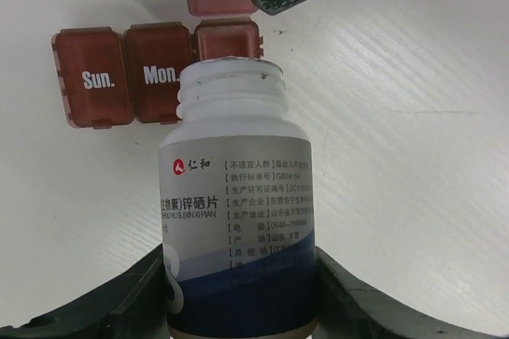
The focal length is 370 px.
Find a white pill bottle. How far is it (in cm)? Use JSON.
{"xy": [236, 163], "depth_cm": 9.8}
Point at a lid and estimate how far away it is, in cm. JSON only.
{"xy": [91, 72], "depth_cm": 15.1}
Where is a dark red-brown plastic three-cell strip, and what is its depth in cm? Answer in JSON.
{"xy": [118, 77], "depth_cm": 15.2}
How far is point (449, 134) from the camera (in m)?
0.189
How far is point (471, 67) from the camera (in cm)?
17.8
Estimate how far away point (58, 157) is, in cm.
18.5
